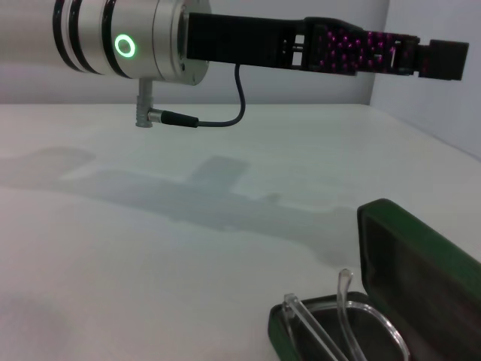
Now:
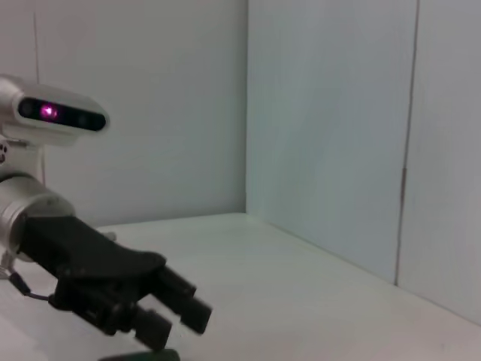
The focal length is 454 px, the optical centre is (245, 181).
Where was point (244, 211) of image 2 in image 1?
[368, 104]
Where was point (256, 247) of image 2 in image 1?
[391, 150]
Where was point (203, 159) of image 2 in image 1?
hidden
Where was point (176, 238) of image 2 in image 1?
[290, 128]
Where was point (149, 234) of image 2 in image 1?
[258, 121]
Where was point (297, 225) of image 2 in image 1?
[447, 127]
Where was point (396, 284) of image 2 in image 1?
out of view
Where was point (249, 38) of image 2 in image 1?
out of view
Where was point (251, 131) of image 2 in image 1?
out of view
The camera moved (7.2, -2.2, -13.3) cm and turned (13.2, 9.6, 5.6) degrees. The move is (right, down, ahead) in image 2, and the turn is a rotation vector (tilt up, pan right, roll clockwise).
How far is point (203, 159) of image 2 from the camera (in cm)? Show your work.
Match in image 1: hidden, so can't triangulate
Depth by eye ≈ 89.0 cm
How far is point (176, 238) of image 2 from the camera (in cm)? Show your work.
Match in image 1: (290, 128)
Lens distortion: small
With the camera's turn undone = (290, 128) rotated by (-13.2, -9.6, -5.6) degrees = (213, 233)
Parallax in x = 213 − 176 = 37 px
Pixels from centre = 213 − 245 = -32 px
Depth = (focal length × move right − pixels from centre × move ahead) ÷ parallax = (454 × 7.2 − (-32) × (-13.3)) ÷ 37 = (3268.8 − 425.6) ÷ 37 = 2843.2 ÷ 37 = 76.8 cm
